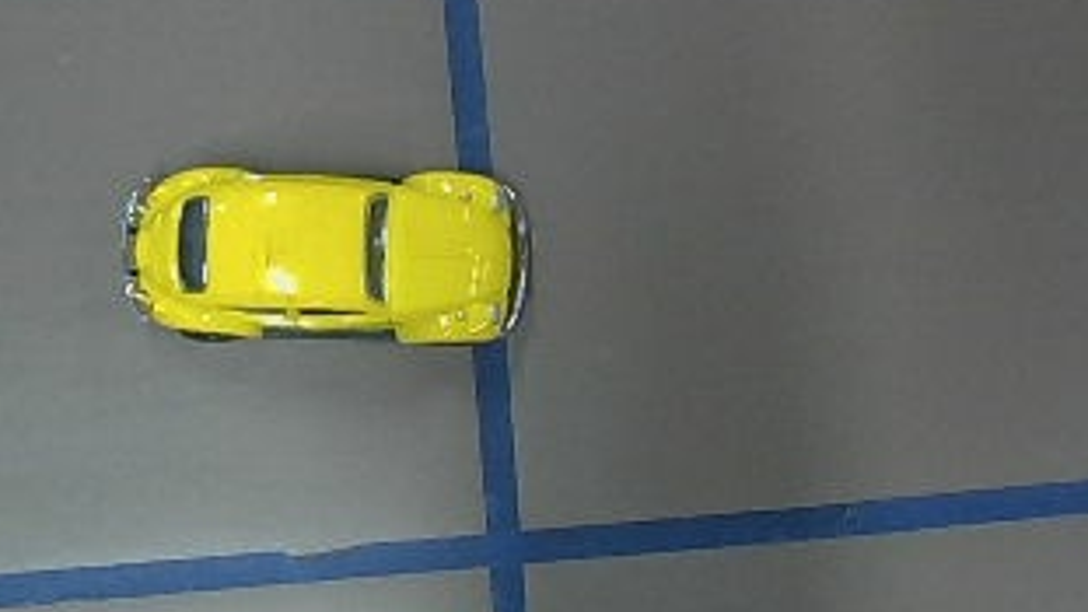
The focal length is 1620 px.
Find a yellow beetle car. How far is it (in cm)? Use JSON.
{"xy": [239, 253], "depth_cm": 44.7}
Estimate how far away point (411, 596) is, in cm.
47.9
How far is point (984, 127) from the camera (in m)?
0.47
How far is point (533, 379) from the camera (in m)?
0.48
